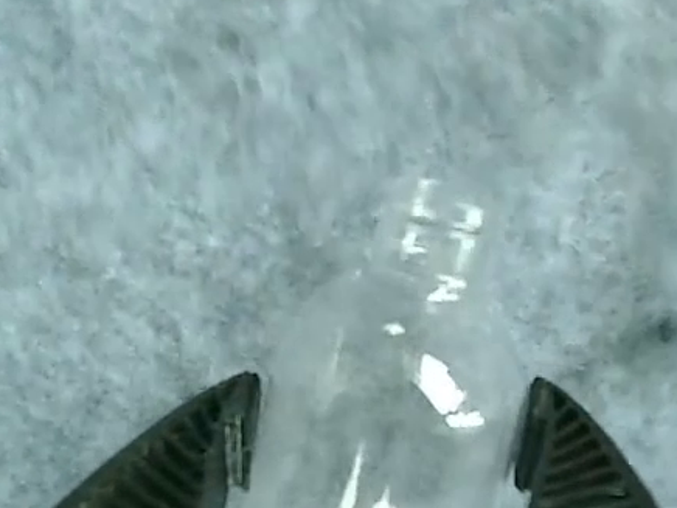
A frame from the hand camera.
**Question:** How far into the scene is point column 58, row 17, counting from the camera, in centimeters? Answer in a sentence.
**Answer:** Point column 58, row 17 lies at roughly 11 cm from the camera.

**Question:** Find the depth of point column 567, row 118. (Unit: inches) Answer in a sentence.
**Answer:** Point column 567, row 118 is at a depth of 5 in.

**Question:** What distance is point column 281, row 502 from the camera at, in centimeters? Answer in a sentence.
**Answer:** Point column 281, row 502 sits 13 cm from the camera.

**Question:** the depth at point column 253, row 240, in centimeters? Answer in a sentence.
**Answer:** The depth of point column 253, row 240 is 12 cm.

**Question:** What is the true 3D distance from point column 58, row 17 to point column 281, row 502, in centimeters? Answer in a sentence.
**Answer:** A straight line from point column 58, row 17 to point column 281, row 502 would be 9 cm long.

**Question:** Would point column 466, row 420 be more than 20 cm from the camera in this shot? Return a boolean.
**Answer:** False

